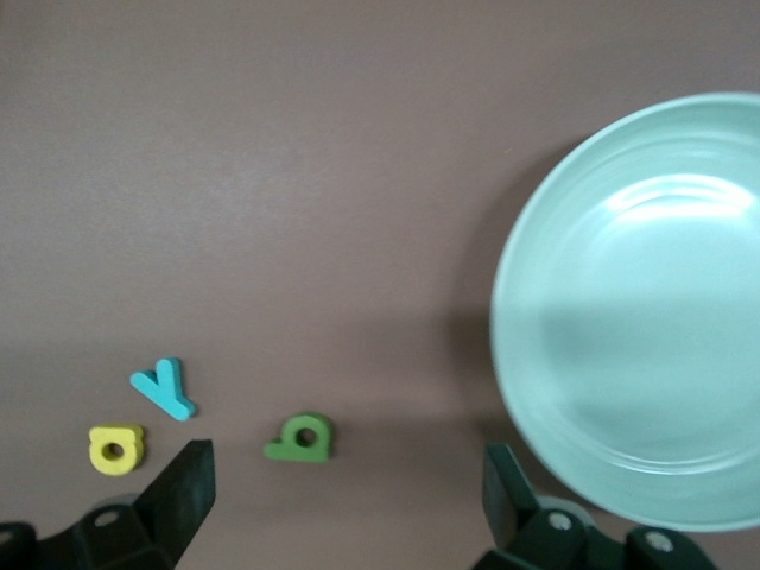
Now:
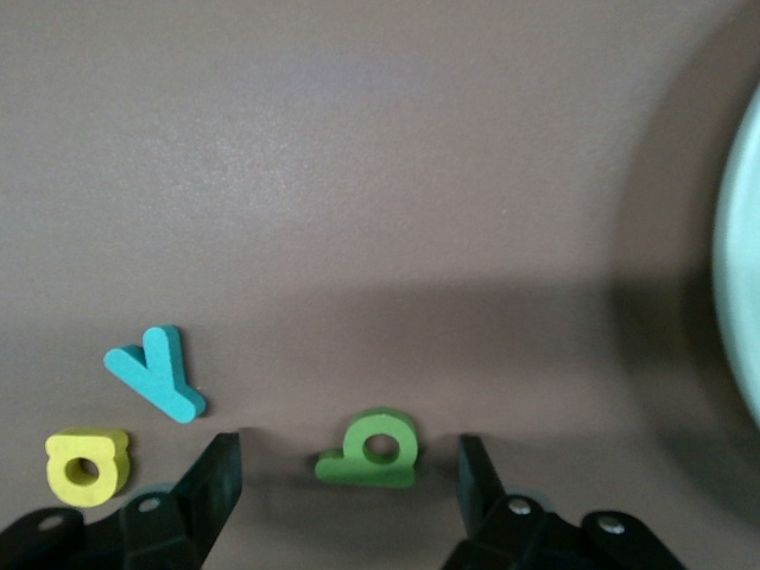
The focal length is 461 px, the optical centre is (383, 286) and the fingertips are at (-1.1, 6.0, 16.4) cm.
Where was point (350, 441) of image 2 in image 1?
[287, 433]
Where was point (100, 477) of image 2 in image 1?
[124, 456]
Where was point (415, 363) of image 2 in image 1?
[327, 381]
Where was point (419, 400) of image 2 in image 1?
[330, 403]
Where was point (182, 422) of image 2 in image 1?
[180, 420]
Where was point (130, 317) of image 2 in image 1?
[146, 351]
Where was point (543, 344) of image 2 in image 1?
[406, 362]
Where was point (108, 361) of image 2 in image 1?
[133, 380]
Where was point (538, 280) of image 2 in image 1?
[405, 319]
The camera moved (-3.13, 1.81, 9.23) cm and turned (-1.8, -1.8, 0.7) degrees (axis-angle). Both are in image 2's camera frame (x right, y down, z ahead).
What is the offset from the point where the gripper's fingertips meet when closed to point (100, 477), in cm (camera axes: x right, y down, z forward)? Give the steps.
Match in image 1: (124, 456)
Lens distortion: small
With the camera's turn undone = (124, 456) rotated by (1.8, 1.8, -0.7) degrees = (147, 440)
Shift in x = 147 - 100 = 47 px
Pixels from centre = 147 - 383 = -236 px
Depth = (focal length * move right - pixels from centre * move ahead) / shift = (461 * (-3.13) - (-236) * 9.23) / 47 = (-1442.93 - (-2178.28)) / 47 = 735.35 / 47 = 15.6 cm
Right of the camera ~ -9.7 cm
Down from the camera ~ 6.6 cm
From the fingertips = (right, down, depth) - fingertips = (-9.7, 6.6, 15.6) - (-1.1, 6.0, 16.4) = (-8.6, 0.6, -0.8) cm
Between the fingers? no
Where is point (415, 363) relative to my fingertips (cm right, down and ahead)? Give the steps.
Match in image 1: (327, 381)
Lens distortion: small
With the camera's turn undone = (327, 381) rotated by (1.8, 1.8, -0.7) degrees = (343, 366)
Shift in x = 343 - 415 = -72 px
Pixels from centre = 343 - 383 = -40 px
Depth = (focal length * move right - pixels from centre * move ahead) / shift = (461 * (-3.13) - (-40) * 9.23) / (-72) = (-1442.93 - (-369.2)) / (-72) = -1073.73 / (-72) = 14.9 cm
Right of the camera = (x - centre x) * depth / focal length = (415 - 383) * 14.9 / 461 = 1.0 cm
Down from the camera = (y - centre y) * depth / focal length = (363 - 286) * 14.9 / 461 = 2.5 cm
From the fingertips = (right, down, depth) - fingertips = (1.0, 2.5, 14.9) - (-1.1, 6.0, 16.4) = (2.1, -3.5, -1.5) cm
Between the fingers? no
